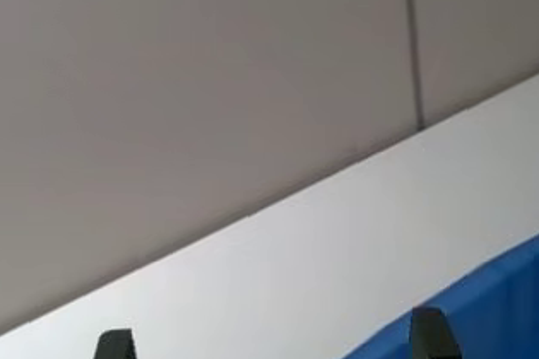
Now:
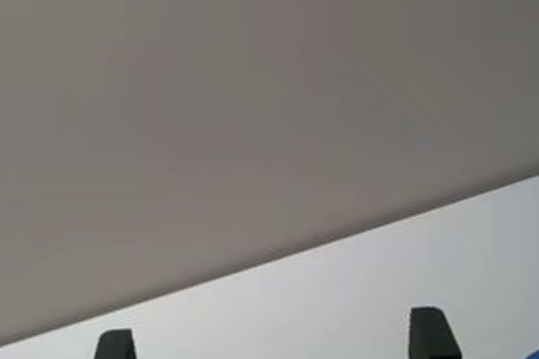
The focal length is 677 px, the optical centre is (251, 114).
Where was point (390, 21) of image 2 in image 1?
[161, 37]
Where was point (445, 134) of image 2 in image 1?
[235, 147]
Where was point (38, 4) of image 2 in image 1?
out of view
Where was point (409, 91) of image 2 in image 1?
[192, 108]
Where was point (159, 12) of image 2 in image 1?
out of view
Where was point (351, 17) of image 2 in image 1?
[118, 37]
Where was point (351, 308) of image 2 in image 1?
[153, 346]
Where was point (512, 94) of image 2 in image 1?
[296, 100]
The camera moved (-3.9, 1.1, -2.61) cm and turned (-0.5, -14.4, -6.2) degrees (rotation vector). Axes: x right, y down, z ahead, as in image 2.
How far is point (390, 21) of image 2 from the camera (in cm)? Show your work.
Match in image 1: (161, 37)
Lens distortion: small
With the camera's turn undone = (161, 37) rotated by (0.5, 14.4, 6.2) degrees = (341, 31)
Parallax in x = 341 - 390 = -49 px
Pixels from centre = 341 - 251 = 90 px
Depth = (focal length * move right - pixels from centre * move ahead) / parallax = (677 * (-3.9) - 90 * (-2.61)) / (-49) = (-2640.3 - (-234.9)) / (-49) = -2405.4 / (-49) = 49.1 cm
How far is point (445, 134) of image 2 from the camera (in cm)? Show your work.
Match in image 1: (235, 147)
Lens distortion: small
With the camera's turn undone = (235, 147) rotated by (0.5, 14.4, 6.2) degrees = (404, 149)
Parallax in x = 404 - 445 = -41 px
Pixels from centre = 404 - 251 = 153 px
Depth = (focal length * move right - pixels from centre * move ahead) / parallax = (677 * (-3.9) - 153 * (-2.61)) / (-41) = (-2640.3 - (-399.33)) / (-41) = -2240.97 / (-41) = 54.7 cm
